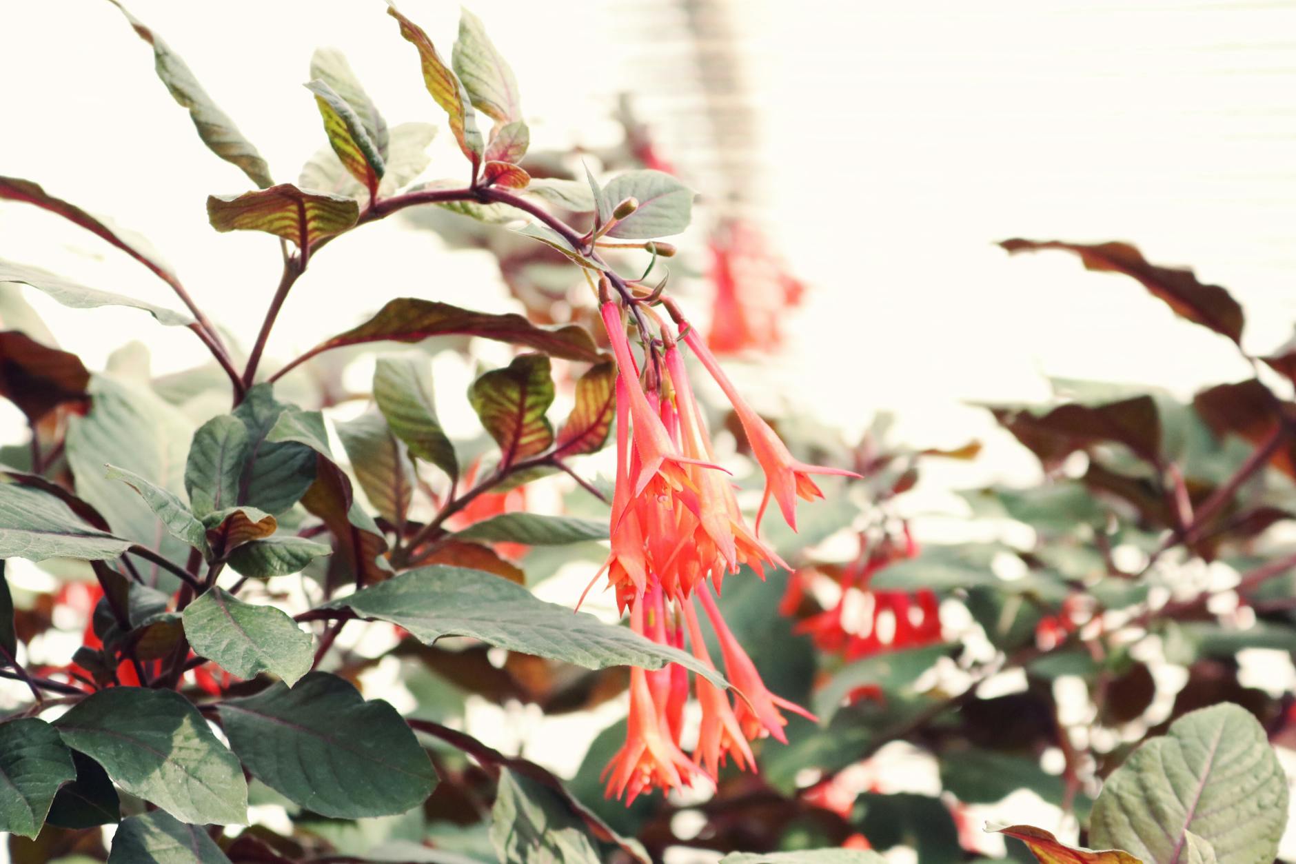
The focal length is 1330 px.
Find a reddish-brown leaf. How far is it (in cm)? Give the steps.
Pixel: (459, 323)
Edges: (280, 370), (589, 334)
Apparent size = sqrt((589 - 280)^2 + (370 - 334)^2) = 311 px
Physical size: about 6.9 cm
Distance = focal length * physical size / apparent size = 1330 * 6.9 / 311 = 29.5 cm
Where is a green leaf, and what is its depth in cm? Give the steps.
Pixel: (509, 622)
Edges: (327, 606), (723, 680)
Apparent size = sqrt((723 - 327)^2 + (680 - 606)^2) = 403 px
Physical size: about 7.7 cm
Distance = focal length * physical size / apparent size = 1330 * 7.7 / 403 = 25.4 cm
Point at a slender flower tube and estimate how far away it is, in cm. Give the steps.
Pixel: (766, 443)
Edges: (683, 323), (808, 500)
Apparent size = sqrt((808 - 683)^2 + (500 - 323)^2) = 217 px
Physical size: about 4.5 cm
Distance = focal length * physical size / apparent size = 1330 * 4.5 / 217 = 27.6 cm
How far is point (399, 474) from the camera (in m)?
0.317
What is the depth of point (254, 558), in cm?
25.8
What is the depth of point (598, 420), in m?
0.307
